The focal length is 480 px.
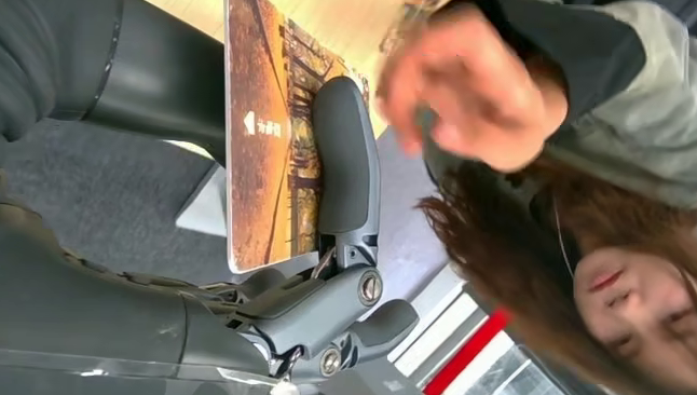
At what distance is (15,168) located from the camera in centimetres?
120.3

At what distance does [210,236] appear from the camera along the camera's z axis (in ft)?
5.90

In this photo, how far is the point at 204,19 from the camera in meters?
0.44

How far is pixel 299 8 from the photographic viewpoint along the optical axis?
1.621 ft

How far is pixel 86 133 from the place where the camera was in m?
1.24

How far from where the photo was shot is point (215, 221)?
1679 millimetres

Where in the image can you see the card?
[274, 123]
